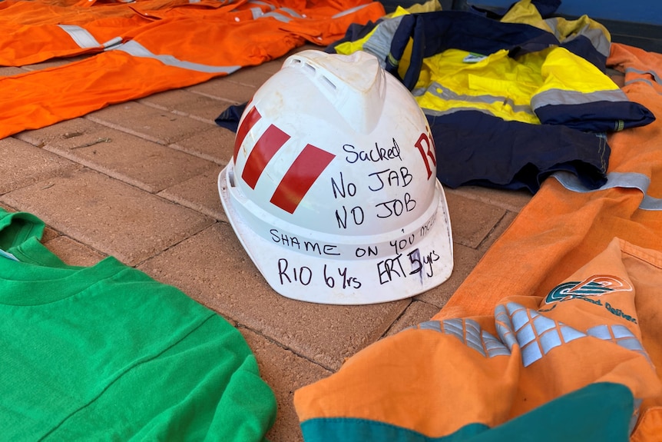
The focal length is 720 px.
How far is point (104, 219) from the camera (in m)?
0.786
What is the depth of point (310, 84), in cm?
68.3
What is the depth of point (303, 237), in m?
0.686
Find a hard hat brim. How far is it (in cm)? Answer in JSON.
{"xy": [347, 272], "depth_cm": 69.3}
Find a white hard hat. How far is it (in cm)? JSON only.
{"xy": [338, 184], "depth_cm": 66.2}
